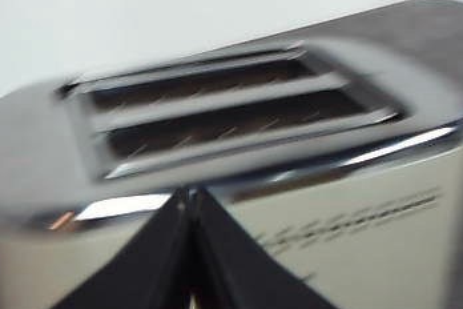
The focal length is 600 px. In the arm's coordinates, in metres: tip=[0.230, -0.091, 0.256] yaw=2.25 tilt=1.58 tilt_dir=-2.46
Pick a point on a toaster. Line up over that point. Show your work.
Toaster: at (330, 143)
Going straight down, the gripper lands: below the picture
Gap right in the picture ≈ 0.058 m
Gap up in the picture ≈ 0.139 m
Picture right, in the arm's axes = (cos(yaw), sin(yaw)) = (cos(2.25), sin(2.25)) = (-0.628, 0.778)
Picture up, in the arm's axes = (-sin(yaw), cos(yaw)) = (-0.778, -0.628)
Move = gap right · picture right + gap up · picture up = 0.058 · (-0.628, 0.778) + 0.139 · (-0.778, -0.628) = (-0.145, -0.042) m
Goal = tip + move = (0.230, -0.091) + (-0.145, -0.042) = (0.085, -0.133) m
Distance to move = √((-0.145)² + (-0.042)²) = 0.151 m
Lined up before the move (within 0.02 m)? 0.151 ≥ 0.02, so no
